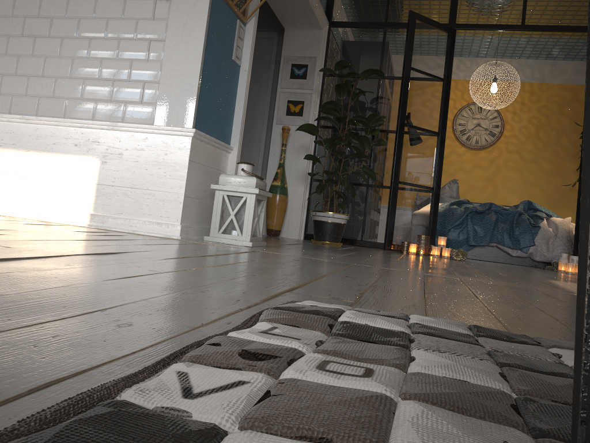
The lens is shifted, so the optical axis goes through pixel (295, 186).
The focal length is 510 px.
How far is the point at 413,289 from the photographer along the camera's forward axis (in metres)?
1.57

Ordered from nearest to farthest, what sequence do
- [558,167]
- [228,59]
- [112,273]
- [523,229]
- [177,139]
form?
1. [112,273]
2. [177,139]
3. [228,59]
4. [523,229]
5. [558,167]

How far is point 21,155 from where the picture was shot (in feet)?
9.87

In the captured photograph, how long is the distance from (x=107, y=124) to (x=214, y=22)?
833 mm

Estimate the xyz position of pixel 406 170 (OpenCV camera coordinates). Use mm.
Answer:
(1067, -155, 4878)

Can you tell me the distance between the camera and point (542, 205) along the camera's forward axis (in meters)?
7.32

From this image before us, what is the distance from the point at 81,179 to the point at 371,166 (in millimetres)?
3134

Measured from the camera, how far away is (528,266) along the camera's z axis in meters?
5.47

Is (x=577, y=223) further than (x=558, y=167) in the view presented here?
No

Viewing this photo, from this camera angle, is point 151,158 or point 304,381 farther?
point 151,158

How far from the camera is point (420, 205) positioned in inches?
196

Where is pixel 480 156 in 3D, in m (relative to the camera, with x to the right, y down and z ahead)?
(2.76, -0.45, 7.59)

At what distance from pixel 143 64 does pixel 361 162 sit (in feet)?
9.71

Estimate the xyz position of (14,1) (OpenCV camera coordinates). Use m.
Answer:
(-1.71, -1.13, 3.10)

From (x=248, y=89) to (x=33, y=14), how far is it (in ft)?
4.47

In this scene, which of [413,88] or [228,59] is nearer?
[228,59]

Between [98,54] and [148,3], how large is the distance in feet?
1.34

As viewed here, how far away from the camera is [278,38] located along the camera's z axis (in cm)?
579

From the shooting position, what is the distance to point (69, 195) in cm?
290

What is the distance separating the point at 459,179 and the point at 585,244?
25.3 feet

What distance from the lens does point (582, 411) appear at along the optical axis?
26 cm

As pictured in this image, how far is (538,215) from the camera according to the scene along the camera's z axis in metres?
5.45

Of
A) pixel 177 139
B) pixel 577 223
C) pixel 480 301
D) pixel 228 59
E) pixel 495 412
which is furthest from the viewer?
pixel 577 223
